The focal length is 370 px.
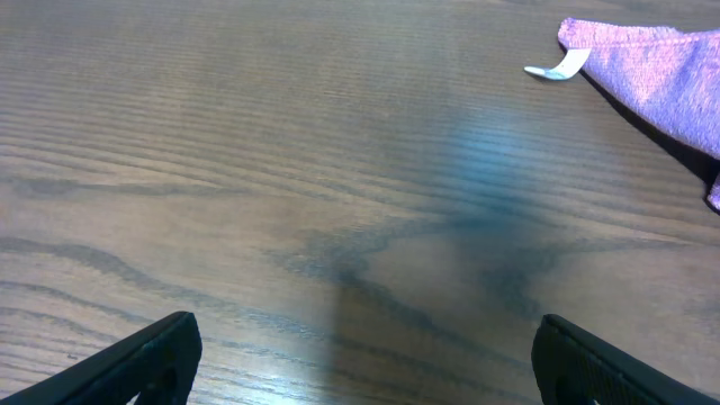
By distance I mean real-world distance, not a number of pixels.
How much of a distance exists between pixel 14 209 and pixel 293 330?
7.91 inches

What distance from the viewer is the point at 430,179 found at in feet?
0.721

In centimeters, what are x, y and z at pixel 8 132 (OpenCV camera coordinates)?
(-25.2, -5.1, 25.7)

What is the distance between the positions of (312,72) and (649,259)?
0.235 meters

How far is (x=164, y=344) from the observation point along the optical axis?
81 mm

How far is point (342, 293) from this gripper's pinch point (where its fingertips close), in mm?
103

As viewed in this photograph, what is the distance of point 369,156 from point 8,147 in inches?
9.90

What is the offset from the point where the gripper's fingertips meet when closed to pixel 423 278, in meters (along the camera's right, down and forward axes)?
(0.034, 0.007, 0.101)

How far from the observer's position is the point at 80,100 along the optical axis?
264mm

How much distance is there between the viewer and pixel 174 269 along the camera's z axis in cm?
20.8

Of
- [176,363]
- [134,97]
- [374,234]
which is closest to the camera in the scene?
[176,363]

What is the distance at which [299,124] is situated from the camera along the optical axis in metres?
0.243

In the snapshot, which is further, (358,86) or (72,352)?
(358,86)

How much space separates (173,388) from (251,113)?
19.8cm

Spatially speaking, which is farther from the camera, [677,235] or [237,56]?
[237,56]

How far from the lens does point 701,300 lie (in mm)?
182

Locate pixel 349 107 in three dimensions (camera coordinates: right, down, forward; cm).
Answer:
(-0.9, -6.4, 24.5)

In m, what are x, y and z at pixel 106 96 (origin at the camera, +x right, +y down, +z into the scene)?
(-0.188, -0.079, 0.265)

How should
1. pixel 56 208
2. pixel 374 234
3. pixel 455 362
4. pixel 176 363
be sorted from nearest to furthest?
pixel 176 363 < pixel 455 362 < pixel 374 234 < pixel 56 208

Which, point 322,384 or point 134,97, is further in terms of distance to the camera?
point 134,97

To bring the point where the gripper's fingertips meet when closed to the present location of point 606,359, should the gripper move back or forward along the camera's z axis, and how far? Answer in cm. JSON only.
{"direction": "back", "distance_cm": 2.6}

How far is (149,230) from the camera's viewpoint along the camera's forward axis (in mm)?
219

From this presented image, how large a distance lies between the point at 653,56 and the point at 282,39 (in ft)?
0.814

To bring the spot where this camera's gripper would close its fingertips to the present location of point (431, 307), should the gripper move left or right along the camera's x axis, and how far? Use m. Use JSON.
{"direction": "right", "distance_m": 0.037}

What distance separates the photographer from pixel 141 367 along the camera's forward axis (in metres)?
0.073

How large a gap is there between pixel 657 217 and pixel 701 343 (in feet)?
0.214

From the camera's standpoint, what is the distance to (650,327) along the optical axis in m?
0.179
